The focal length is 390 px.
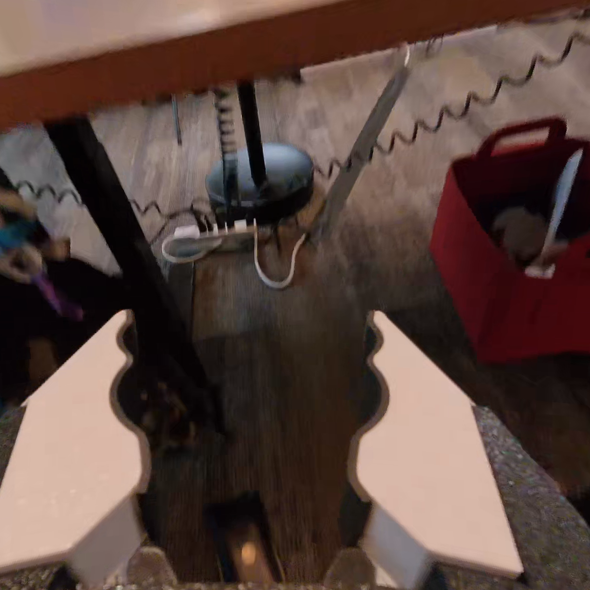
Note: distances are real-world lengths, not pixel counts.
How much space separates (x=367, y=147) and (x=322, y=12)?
139.4 centimetres

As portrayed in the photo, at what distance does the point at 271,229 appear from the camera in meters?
1.312

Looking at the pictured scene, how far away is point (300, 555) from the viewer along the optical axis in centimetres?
64.8

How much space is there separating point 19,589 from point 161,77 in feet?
0.900

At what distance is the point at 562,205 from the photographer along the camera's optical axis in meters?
0.892

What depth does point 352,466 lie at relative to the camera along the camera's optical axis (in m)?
0.075

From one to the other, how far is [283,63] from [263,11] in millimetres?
27

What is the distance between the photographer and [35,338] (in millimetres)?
481

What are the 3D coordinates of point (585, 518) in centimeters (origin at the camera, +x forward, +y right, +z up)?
(40.7, 29.5, -23.6)

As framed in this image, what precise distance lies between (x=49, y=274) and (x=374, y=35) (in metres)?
0.355

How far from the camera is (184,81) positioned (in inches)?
10.15

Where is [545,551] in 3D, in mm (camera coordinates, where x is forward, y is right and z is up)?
(61, 39, -41)

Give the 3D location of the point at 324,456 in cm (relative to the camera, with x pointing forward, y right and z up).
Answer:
(77.8, 5.5, -34.2)

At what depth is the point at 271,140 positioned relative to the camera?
169.6cm

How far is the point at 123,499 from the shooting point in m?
0.061

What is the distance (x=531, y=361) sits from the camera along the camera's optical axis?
2.977ft
